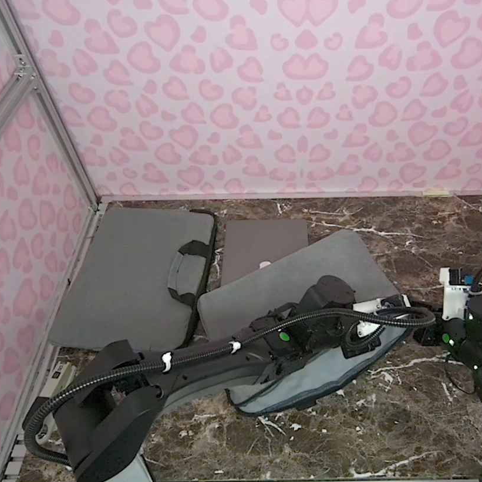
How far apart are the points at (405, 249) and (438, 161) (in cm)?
27.0
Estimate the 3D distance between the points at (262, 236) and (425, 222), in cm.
44.0
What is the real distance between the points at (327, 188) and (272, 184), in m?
0.158
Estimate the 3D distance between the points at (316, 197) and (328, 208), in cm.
5.4
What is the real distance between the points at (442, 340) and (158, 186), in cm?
86.1
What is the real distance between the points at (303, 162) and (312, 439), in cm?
68.2
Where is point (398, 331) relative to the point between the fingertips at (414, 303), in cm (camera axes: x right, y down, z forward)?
-3.8, 5.0, -2.4
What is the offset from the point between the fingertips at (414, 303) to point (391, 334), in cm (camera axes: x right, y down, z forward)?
-5.1, 5.6, -2.0
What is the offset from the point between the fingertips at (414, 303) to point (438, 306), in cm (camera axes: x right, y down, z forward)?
1.8, -0.8, -7.8
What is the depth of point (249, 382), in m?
0.569
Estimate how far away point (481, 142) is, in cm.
114.7
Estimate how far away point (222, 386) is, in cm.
53.9
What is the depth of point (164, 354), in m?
0.477
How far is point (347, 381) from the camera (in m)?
0.844
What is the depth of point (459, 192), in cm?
127.2
